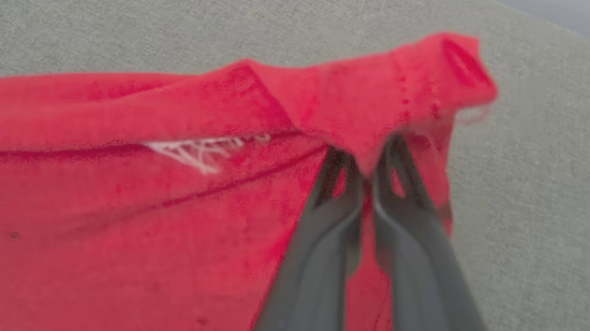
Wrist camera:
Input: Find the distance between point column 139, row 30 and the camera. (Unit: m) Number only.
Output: 0.313
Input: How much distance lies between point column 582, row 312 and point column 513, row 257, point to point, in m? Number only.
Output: 0.050
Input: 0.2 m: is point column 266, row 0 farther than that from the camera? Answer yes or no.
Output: Yes.
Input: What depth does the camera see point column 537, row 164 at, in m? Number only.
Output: 0.279
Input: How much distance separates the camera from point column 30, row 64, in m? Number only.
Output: 0.305
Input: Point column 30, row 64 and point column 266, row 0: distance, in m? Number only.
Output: 0.155
